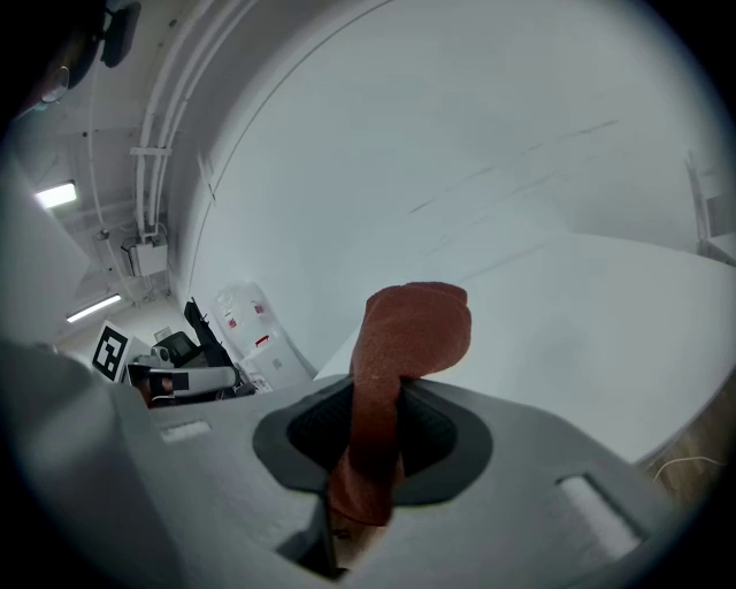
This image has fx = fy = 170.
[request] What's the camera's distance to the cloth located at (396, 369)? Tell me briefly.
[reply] Seen from the camera, the cloth located at (396, 369) lies at a depth of 9.4 cm.
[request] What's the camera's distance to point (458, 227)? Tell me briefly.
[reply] Seen from the camera, point (458, 227) lies at a depth of 56.5 cm.
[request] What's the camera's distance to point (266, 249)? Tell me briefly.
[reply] Seen from the camera, point (266, 249) lies at a depth of 100.8 cm.
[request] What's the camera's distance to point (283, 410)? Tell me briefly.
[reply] Seen from the camera, point (283, 410) lies at a depth of 6.2 cm.
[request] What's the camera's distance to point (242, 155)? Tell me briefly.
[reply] Seen from the camera, point (242, 155) lies at a depth of 87.1 cm.
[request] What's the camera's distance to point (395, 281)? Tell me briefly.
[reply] Seen from the camera, point (395, 281) lies at a depth of 73.0 cm.
